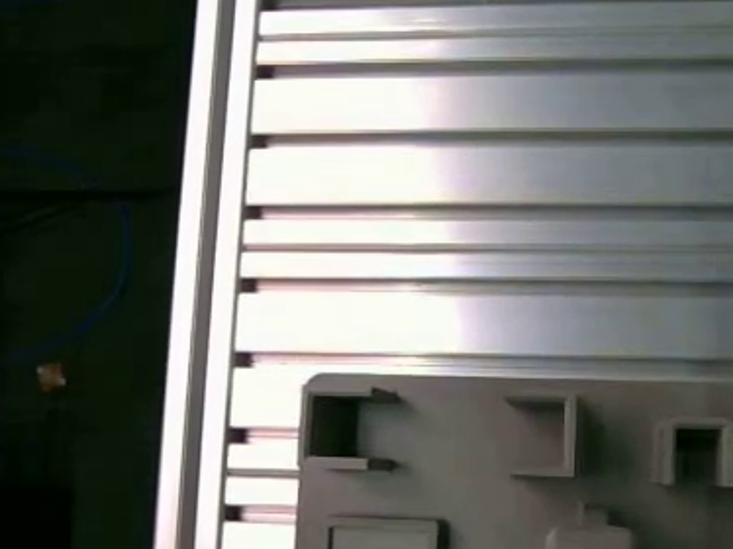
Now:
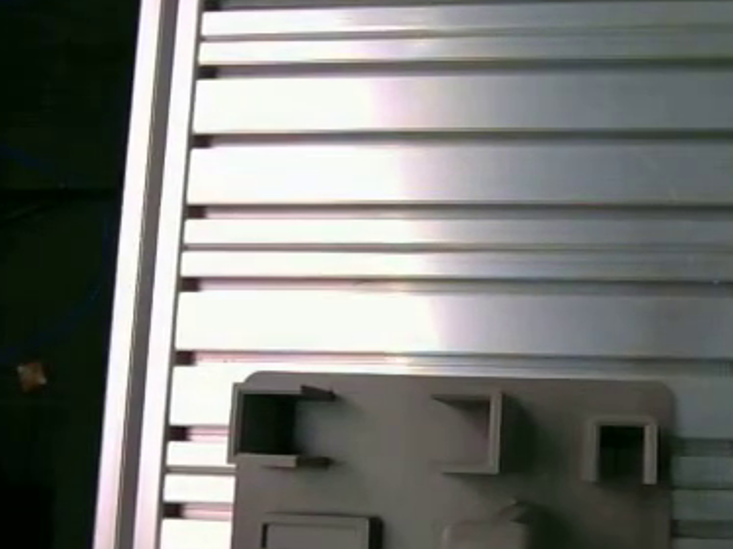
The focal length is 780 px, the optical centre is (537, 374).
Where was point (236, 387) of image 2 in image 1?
[305, 388]
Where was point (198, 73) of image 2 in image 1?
[256, 73]
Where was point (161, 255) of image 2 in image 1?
[220, 256]
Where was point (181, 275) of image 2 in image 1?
[240, 276]
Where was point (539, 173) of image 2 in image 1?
[604, 174]
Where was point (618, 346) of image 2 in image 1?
[685, 347]
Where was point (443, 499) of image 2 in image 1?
[511, 501]
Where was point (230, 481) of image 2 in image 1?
[292, 484]
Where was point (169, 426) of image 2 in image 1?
[229, 428]
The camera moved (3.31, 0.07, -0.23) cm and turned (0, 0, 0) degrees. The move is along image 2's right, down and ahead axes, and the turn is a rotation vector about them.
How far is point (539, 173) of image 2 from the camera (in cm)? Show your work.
Match in image 1: (604, 174)
Lens distortion: small
Corrected for the turn = (604, 174) rotated by (0, 0, 0) degrees = (604, 174)
Disparity in x = 604 - 539 = 65 px
Pixels from centre = 604 - 537 = 67 px
Depth = (focal length × move right - pixels from centre × move ahead) / disparity = (780 × 3.31 - 67 × (-0.23)) / 65 = (2581.8 - (-15.41)) / 65 = 2597.21 / 65 = 40.0 cm
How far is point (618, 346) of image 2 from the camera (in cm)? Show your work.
Match in image 1: (685, 347)
Lens distortion: small
Corrected for the turn = (685, 347) rotated by (0, 0, 0) degrees = (685, 347)
Disparity in x = 685 - 618 = 67 px
Pixels from centre = 685 - 537 = 148 px
Depth = (focal length × move right - pixels from centre × move ahead) / disparity = (780 × 3.31 - 148 × (-0.23)) / 67 = (2581.8 - (-34.04)) / 67 = 2615.84 / 67 = 39.0 cm
